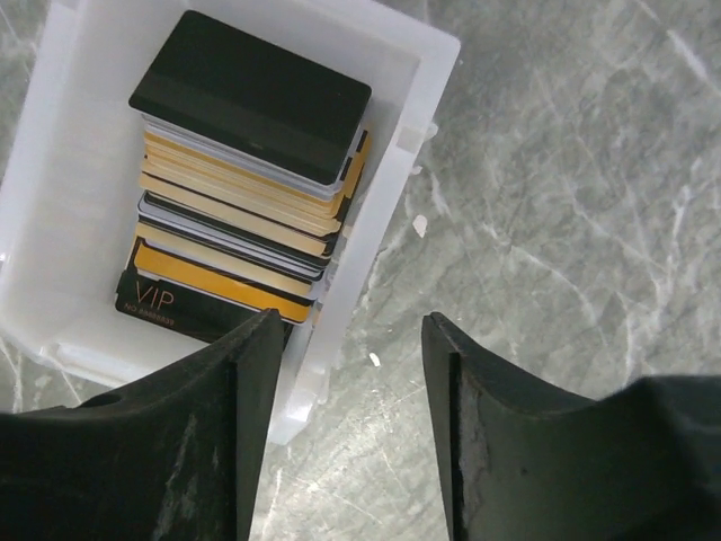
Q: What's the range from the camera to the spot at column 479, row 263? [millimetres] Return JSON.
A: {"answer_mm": 233}
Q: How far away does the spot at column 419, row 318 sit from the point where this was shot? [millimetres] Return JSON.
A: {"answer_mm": 236}
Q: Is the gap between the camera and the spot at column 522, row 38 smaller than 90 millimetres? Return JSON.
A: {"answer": false}
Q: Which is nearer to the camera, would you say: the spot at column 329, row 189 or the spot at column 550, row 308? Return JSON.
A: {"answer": "spot at column 329, row 189"}
